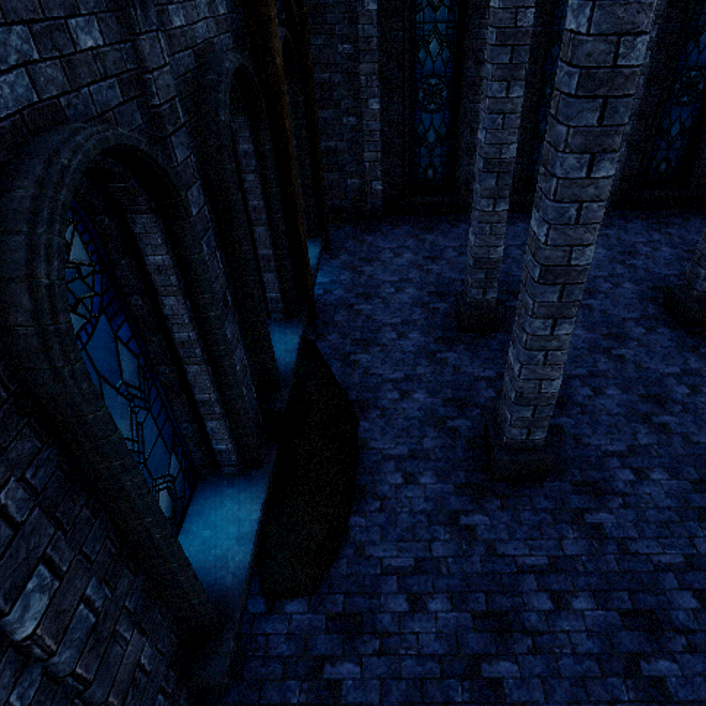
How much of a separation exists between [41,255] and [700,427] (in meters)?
7.86

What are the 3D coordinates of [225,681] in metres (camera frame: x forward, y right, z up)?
(4.36, -1.06, -2.77)

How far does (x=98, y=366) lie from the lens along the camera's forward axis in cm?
374

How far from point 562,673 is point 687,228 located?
10.9 metres

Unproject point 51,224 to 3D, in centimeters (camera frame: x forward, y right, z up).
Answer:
(226, -141, 62)

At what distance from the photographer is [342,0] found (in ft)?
29.8

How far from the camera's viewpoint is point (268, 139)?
613 cm

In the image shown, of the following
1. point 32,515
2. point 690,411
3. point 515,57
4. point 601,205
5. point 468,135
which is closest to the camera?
point 32,515

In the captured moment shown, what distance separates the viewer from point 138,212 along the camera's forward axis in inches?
140

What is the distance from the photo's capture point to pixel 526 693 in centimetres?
450

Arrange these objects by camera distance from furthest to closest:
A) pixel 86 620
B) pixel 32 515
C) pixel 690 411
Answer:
pixel 690 411
pixel 86 620
pixel 32 515

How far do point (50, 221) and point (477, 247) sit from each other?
6.26 m

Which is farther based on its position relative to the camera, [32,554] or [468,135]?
[468,135]

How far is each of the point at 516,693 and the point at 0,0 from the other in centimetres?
621

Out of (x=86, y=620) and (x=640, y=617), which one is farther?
(x=640, y=617)

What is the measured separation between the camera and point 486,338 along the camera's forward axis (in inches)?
327

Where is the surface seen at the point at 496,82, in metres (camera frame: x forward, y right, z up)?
(5.76, 1.90, 3.58)

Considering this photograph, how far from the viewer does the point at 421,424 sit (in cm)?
694

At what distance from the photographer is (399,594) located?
5246mm

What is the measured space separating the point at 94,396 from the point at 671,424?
722 cm

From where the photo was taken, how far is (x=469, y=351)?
8065mm

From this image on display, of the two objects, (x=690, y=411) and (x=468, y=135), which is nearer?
(x=690, y=411)

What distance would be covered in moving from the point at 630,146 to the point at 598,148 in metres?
9.56
